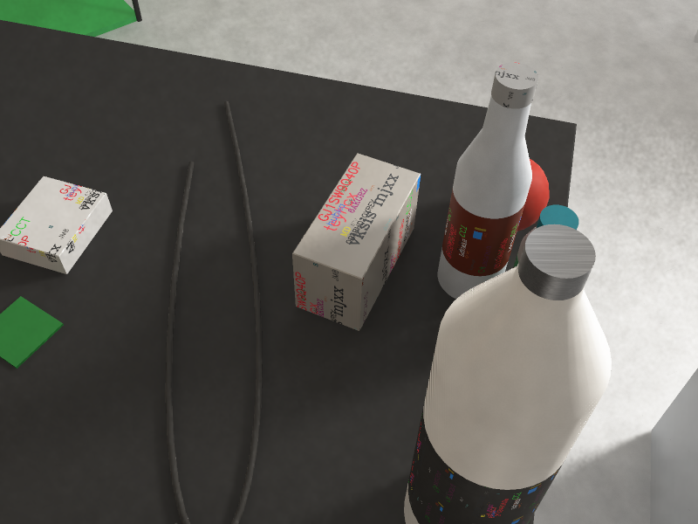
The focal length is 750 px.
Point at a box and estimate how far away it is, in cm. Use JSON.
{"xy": [355, 241], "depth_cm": 62.9}
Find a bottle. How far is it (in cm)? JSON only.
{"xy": [509, 388], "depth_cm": 35.2}
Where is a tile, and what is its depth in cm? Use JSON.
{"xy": [24, 331], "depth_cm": 65.7}
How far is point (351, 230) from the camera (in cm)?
63.7
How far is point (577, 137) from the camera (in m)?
1.771
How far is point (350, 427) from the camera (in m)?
0.608
